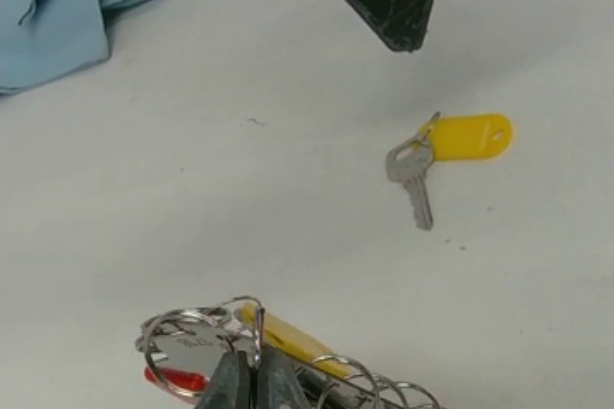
Operator: I need the length of the yellow tag at (486, 134). A rough figure will do.
Robot: 38 mm
Operator: need distance the silver key at (410, 160) to the yellow tag at (486, 134)
A rough figure will do.
Robot: 37 mm
